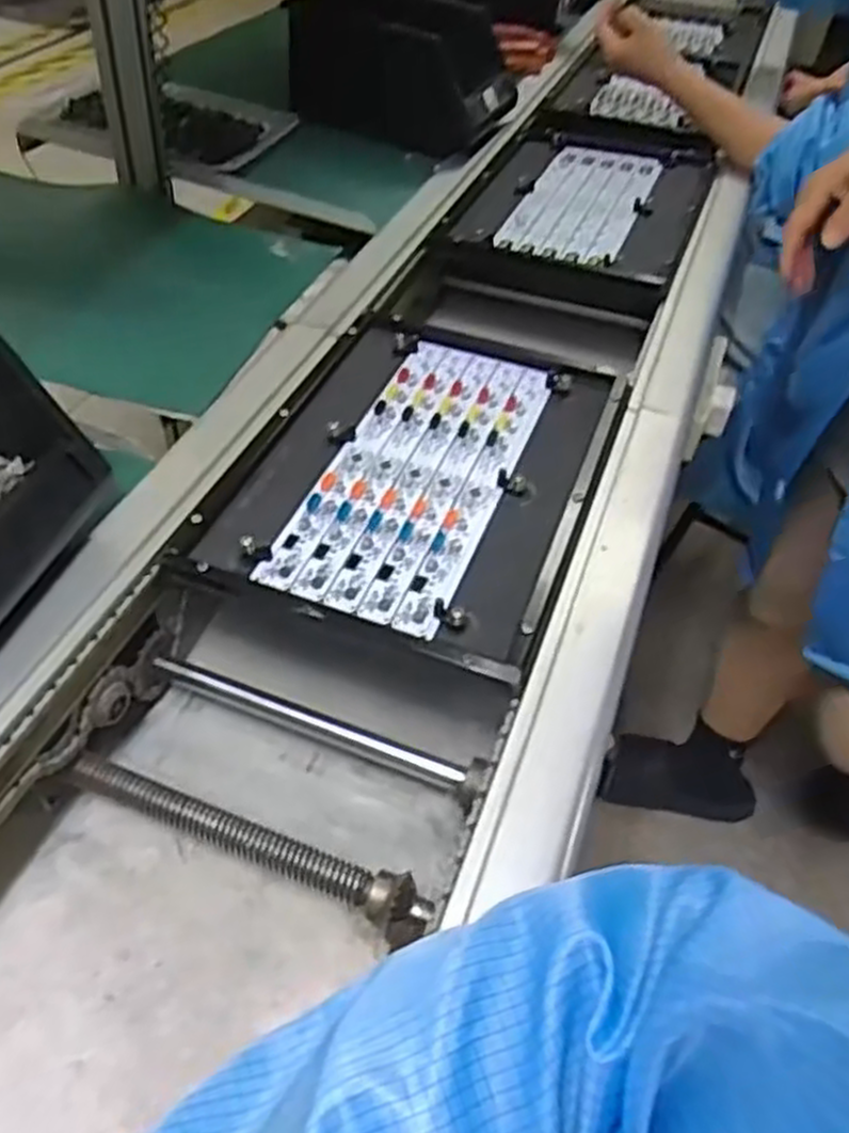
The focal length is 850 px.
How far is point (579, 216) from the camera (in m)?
0.912
